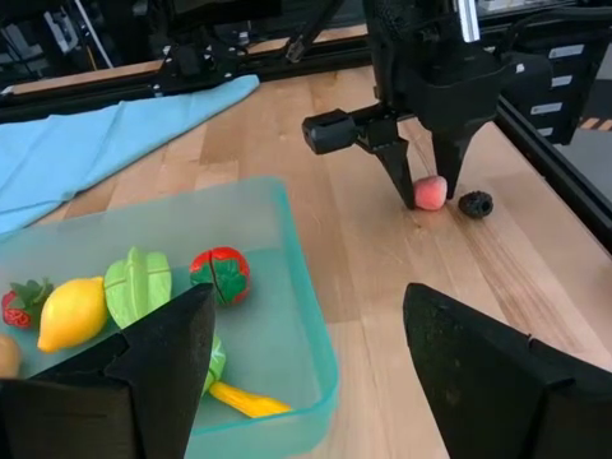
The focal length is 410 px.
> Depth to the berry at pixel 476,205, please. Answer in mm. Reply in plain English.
Seen from the camera, the berry at pixel 476,205 lies at a depth of 343 mm.
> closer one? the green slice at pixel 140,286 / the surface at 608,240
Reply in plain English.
In the depth comparison of the green slice at pixel 140,286 and the surface at 608,240, the closer one is the green slice at pixel 140,286.
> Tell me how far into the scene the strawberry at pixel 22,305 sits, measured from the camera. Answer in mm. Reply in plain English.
The camera's distance to the strawberry at pixel 22,305 comes out to 291 mm.
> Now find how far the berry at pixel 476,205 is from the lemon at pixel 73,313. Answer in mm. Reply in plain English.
The distance from the lemon at pixel 73,313 to the berry at pixel 476,205 is 316 mm.
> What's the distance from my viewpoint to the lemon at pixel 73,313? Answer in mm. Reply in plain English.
In camera coordinates, the lemon at pixel 73,313 has a depth of 274 mm.
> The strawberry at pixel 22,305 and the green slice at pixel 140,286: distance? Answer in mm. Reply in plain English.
The real-world distance between the strawberry at pixel 22,305 and the green slice at pixel 140,286 is approximately 98 mm.
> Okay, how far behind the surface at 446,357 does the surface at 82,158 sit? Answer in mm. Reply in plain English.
The depth of the surface at 82,158 exceeds that of the surface at 446,357 by 410 mm.
